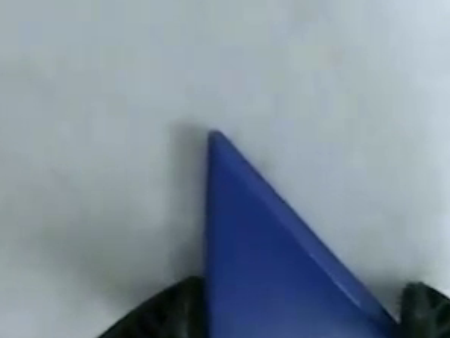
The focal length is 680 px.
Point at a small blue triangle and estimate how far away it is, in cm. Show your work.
Position in the image: (276, 308)
Endpoints: (206, 312), (389, 316)
Apparent size = √((389 - 206)² + (316 - 312)²) = 183 px
Actual size ≈ 3.1 cm
Distance from the camera = focal length × actual size / apparent size = 680 × 3.1 / 183 = 11.5 cm
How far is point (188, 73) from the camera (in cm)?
10.0
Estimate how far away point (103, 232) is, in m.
0.107
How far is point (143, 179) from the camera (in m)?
0.105
